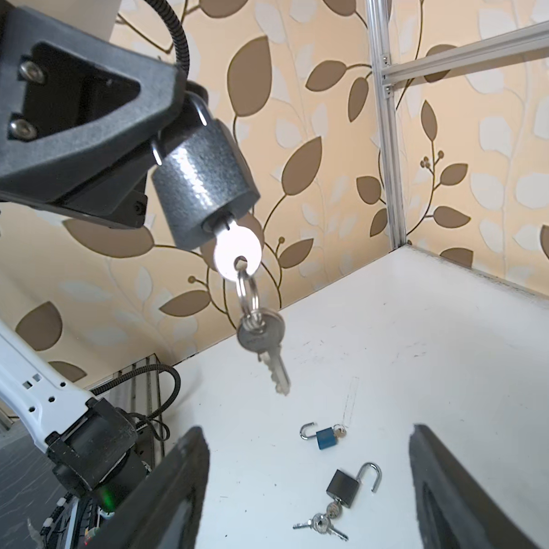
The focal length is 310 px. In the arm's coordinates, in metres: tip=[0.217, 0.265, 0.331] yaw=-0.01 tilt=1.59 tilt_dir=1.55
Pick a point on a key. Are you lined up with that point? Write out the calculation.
Key: pixel (237, 250)
Spot straight below the gripper: below the image
Gap right in the image: about -0.010 m
Gap up in the image: about 0.026 m
Image right, in the arm's axes = (cos(yaw), sin(yaw)) = (cos(-0.01), sin(-0.01)) = (1.000, -0.010)
Image up, in the arm's axes = (-sin(yaw), cos(yaw)) = (0.010, 1.000)
Move = gap right * image right + gap up * image up = -0.010 * (1.000, -0.010) + 0.026 * (0.010, 1.000) = (-0.010, 0.026) m
Goal = tip + move = (0.217, 0.265) + (-0.010, 0.026) = (0.207, 0.291) m
Length of the move = sqrt((-0.010)^2 + 0.026^2) = 0.028 m
Lined up (within 0.02 m)? 0.028 >= 0.02, so no
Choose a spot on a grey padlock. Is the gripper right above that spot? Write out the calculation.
Grey padlock: pixel (203, 185)
Spot straight below the gripper: below the image
Gap right in the image: about -0.016 m
Gap up in the image: about 0.033 m
Image right, in the arm's axes = (cos(yaw), sin(yaw)) = (cos(-0.01), sin(-0.01)) = (1.000, -0.010)
Image up, in the arm's axes = (-sin(yaw), cos(yaw)) = (0.010, 1.000)
Move = gap right * image right + gap up * image up = -0.016 * (1.000, -0.010) + 0.033 * (0.010, 1.000) = (-0.016, 0.033) m
Goal = tip + move = (0.217, 0.265) + (-0.016, 0.033) = (0.201, 0.298) m
Length of the move = sqrt((-0.016)^2 + 0.033^2) = 0.037 m
Lined up (within 0.02 m)? 0.037 >= 0.02, so no
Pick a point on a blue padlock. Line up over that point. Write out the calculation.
Blue padlock: pixel (326, 437)
Spot straight below the gripper: below the image
Gap right in the image: about -0.034 m
Gap up in the image: about 0.234 m
Image right, in the arm's axes = (cos(yaw), sin(yaw)) = (cos(-0.01), sin(-0.01)) = (1.000, -0.010)
Image up, in the arm's axes = (-sin(yaw), cos(yaw)) = (0.010, 1.000)
Move = gap right * image right + gap up * image up = -0.034 * (1.000, -0.010) + 0.234 * (0.010, 1.000) = (-0.032, 0.234) m
Goal = tip + move = (0.217, 0.265) + (-0.032, 0.234) = (0.185, 0.499) m
Length of the move = sqrt((-0.032)^2 + 0.234^2) = 0.236 m
Lined up before the move (within 0.02 m)? 0.236 >= 0.02, so no
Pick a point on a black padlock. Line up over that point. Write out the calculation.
Black padlock: pixel (344, 487)
Spot straight below the gripper: below the image
Gap right in the image: about -0.016 m
Gap up in the image: about 0.167 m
Image right, in the arm's axes = (cos(yaw), sin(yaw)) = (cos(-0.01), sin(-0.01)) = (1.000, -0.010)
Image up, in the arm's axes = (-sin(yaw), cos(yaw)) = (0.010, 1.000)
Move = gap right * image right + gap up * image up = -0.016 * (1.000, -0.010) + 0.167 * (0.010, 1.000) = (-0.014, 0.167) m
Goal = tip + move = (0.217, 0.265) + (-0.014, 0.167) = (0.203, 0.432) m
Length of the move = sqrt((-0.014)^2 + 0.167^2) = 0.168 m
Lined up before the move (within 0.02 m)? 0.168 >= 0.02, so no
